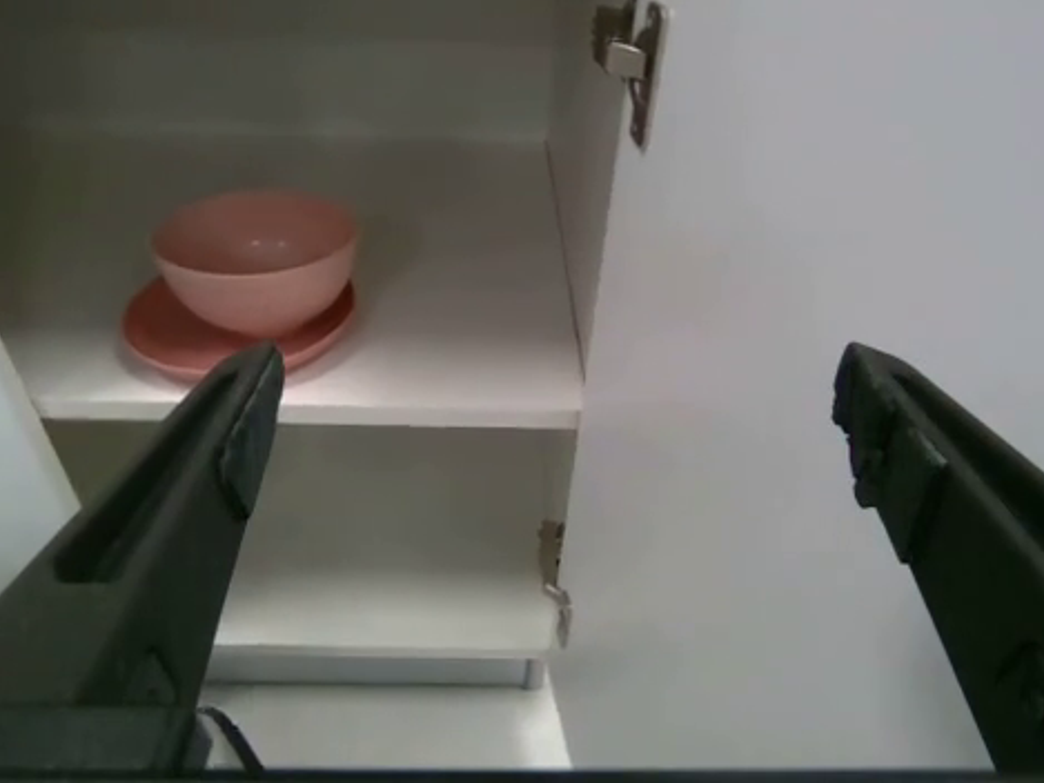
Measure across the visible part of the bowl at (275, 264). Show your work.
Actual size: about 12.3 cm
Endpoints: (159, 264), (352, 264)
Apparent size = 352 - 159 = 193 px
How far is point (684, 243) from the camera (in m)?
0.303
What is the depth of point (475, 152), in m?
0.722
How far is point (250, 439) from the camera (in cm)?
10.6
